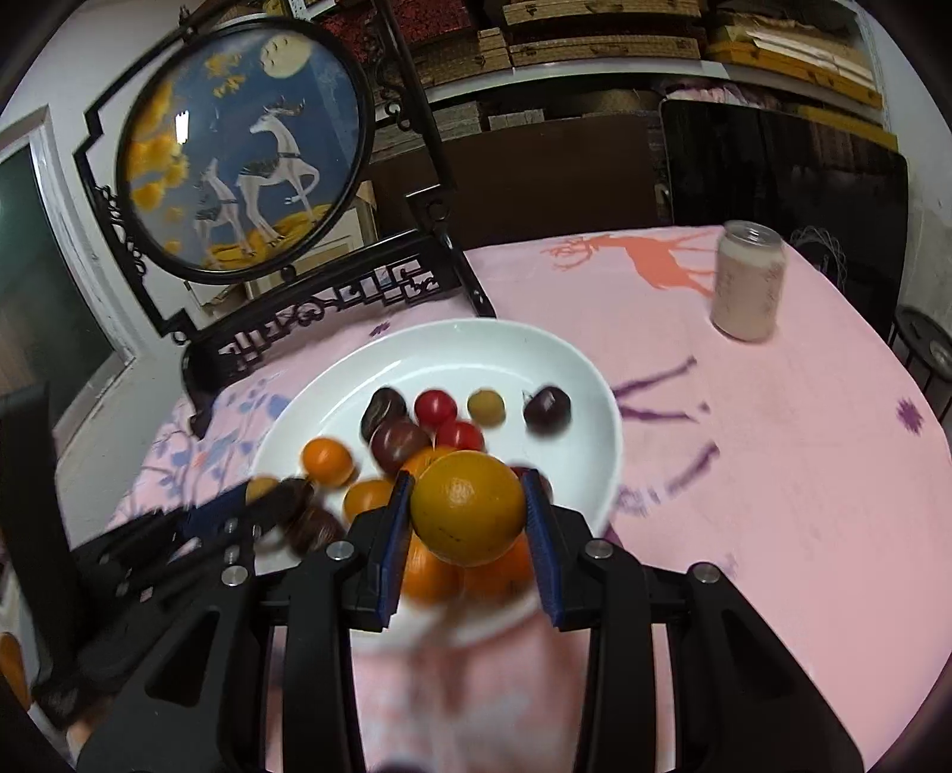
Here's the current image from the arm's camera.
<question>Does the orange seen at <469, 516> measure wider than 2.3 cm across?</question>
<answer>Yes.</answer>
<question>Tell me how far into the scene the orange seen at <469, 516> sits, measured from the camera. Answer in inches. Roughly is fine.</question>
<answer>~4 in.</answer>
